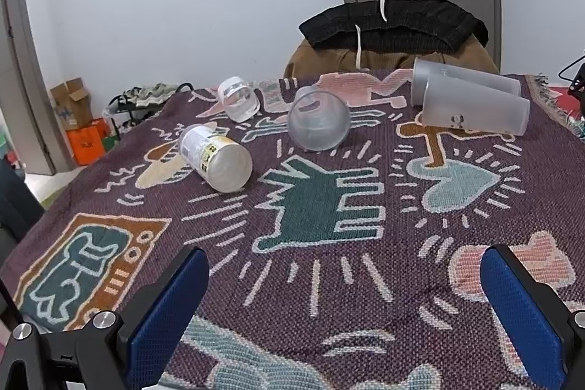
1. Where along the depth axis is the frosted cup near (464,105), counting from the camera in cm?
44.3 centimeters.
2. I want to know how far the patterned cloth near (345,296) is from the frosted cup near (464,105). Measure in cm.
31.0 centimeters.
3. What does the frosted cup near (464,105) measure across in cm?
6.6 centimeters.
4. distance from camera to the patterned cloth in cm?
25.1 centimeters.
